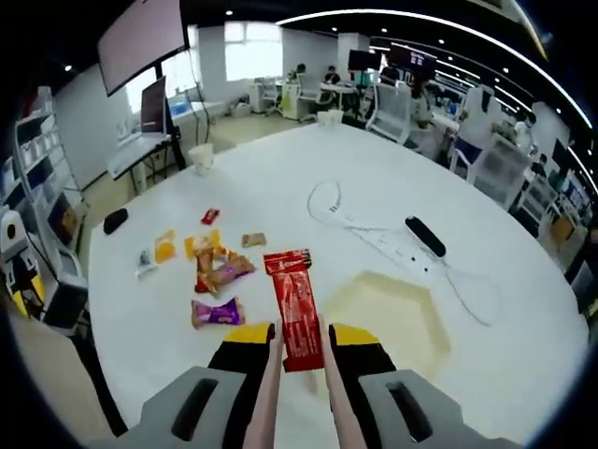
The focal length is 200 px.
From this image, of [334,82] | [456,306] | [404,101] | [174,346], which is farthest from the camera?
[334,82]

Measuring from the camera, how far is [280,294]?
0.465 feet

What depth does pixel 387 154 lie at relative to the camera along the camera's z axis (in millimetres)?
664

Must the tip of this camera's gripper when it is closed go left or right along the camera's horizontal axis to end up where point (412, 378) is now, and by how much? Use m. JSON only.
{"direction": "right", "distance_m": 0.027}

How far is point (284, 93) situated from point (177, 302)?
13.525ft

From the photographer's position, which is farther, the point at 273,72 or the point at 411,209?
the point at 273,72

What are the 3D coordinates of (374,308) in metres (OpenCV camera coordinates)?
(0.109, 0.115, 0.270)

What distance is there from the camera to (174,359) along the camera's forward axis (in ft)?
0.660

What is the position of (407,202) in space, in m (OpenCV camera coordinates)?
(0.274, -0.076, 0.459)

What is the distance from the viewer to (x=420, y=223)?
389mm

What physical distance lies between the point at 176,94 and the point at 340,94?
131.90 inches

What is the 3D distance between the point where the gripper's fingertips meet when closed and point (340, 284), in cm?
18.6

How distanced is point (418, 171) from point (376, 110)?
1421 millimetres

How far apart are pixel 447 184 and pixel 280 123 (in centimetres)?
354.8

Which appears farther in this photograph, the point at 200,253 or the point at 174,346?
the point at 200,253

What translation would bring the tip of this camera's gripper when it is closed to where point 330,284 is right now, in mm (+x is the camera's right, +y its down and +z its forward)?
(33, 29, 177)

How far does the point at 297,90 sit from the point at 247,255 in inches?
146.44

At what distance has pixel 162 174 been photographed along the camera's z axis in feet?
6.909

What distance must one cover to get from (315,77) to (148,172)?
124.31 inches

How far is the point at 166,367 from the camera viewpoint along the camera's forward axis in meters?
0.190

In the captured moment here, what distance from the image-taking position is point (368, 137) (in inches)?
31.21

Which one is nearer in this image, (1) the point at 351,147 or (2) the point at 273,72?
(1) the point at 351,147

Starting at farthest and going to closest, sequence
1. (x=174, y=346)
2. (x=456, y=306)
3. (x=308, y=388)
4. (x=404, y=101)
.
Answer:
(x=404, y=101)
(x=456, y=306)
(x=174, y=346)
(x=308, y=388)

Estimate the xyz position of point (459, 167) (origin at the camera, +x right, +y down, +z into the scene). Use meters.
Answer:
(1.282, -0.523, 1.180)

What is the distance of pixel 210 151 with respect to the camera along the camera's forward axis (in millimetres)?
499

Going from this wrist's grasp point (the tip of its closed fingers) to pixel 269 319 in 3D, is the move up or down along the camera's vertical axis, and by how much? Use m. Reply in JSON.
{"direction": "down", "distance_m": 0.070}

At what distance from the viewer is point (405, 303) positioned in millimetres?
270
